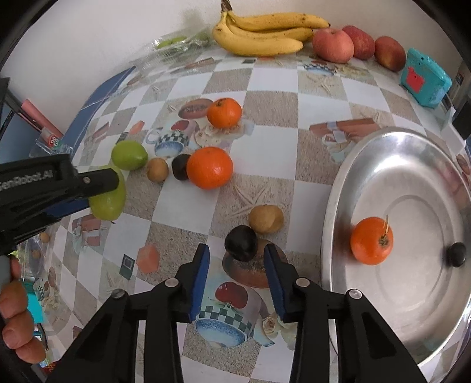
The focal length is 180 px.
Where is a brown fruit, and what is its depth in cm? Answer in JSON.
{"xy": [265, 219], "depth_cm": 12.6}
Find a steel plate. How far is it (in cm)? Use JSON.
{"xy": [333, 212], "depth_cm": 10.6}
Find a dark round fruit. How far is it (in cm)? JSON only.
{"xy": [241, 242], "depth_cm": 12.4}
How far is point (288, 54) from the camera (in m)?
0.23
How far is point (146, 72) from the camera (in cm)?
32.5
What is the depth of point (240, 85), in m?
0.21
